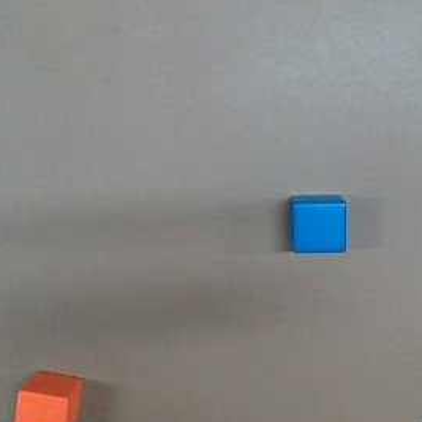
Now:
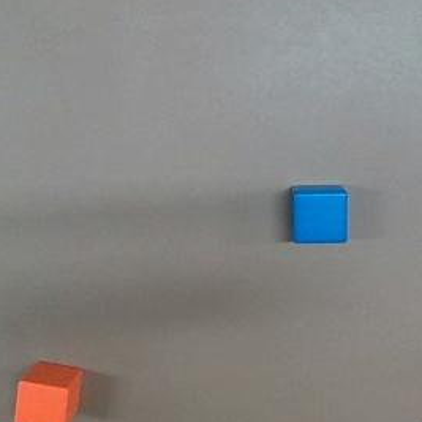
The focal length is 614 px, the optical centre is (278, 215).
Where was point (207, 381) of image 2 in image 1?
[207, 390]
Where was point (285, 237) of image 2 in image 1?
[284, 247]
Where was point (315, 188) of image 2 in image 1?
[314, 198]
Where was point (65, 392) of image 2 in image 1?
[65, 402]
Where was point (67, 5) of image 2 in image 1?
[68, 17]
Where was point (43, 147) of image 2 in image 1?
[44, 157]
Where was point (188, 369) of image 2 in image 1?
[188, 377]
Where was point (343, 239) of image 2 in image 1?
[343, 249]
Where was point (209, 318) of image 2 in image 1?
[209, 327]
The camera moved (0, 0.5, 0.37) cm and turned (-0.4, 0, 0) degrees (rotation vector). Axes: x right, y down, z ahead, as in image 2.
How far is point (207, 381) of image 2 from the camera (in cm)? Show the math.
Same point in image 1: (207, 390)
Lens distortion: small
Without the rotation = (207, 390) rotated by (0.4, 0, 0) degrees = (207, 385)
Disparity in y = 385 - 381 = 4 px, too small to triangulate
Depth ≈ 64.4 cm
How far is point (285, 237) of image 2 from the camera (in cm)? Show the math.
Same point in image 1: (284, 247)
Lens distortion: small
Without the rotation = (284, 247) rotated by (0.4, 0, 0) degrees = (284, 243)
Disparity in y = 243 - 237 = 6 px, too small to triangulate
Depth ≈ 61.8 cm
